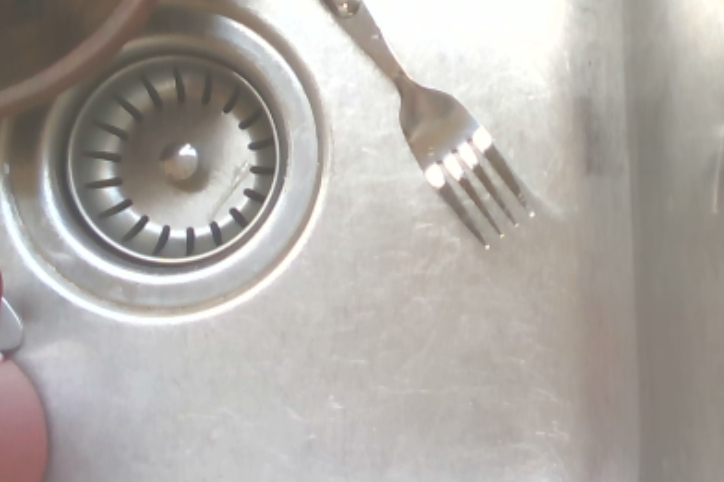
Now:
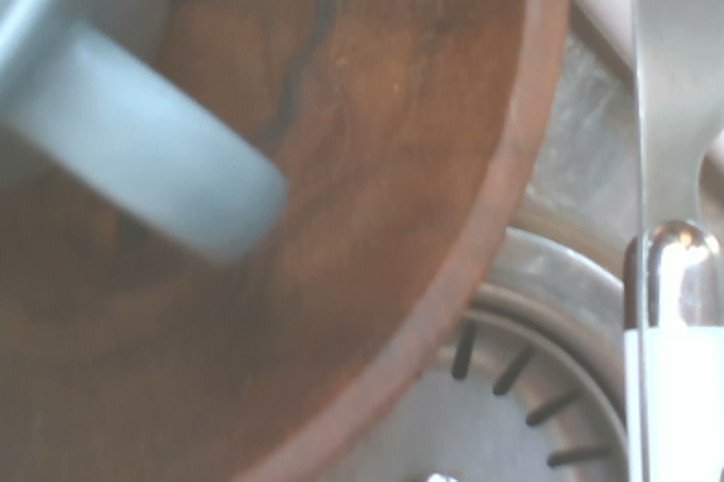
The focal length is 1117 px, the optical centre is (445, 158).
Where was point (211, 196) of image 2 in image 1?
out of view
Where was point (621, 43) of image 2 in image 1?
out of view
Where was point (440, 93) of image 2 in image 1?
out of view
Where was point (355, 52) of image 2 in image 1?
out of view
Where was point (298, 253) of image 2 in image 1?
[92, 9]
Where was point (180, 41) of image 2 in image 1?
out of view
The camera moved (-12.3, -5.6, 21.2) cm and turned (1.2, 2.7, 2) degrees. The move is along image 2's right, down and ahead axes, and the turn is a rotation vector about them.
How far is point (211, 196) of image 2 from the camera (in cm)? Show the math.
In image 1: out of view, so can't triangulate
Estimated depth ~ 12.5 cm
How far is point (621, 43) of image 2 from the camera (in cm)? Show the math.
In image 1: out of view, so can't triangulate
Estimated depth ~ 20.4 cm
